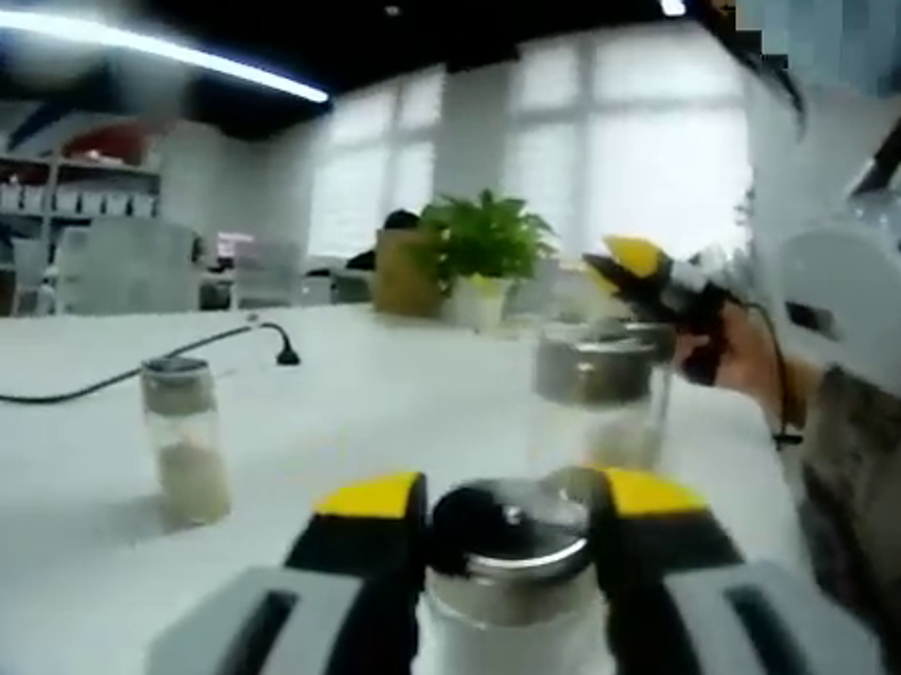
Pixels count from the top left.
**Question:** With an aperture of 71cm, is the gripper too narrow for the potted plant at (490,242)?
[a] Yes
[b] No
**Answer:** [b] No

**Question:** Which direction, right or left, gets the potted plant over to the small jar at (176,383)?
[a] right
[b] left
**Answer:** [b] left

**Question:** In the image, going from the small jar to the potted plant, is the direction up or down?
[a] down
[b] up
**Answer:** [b] up

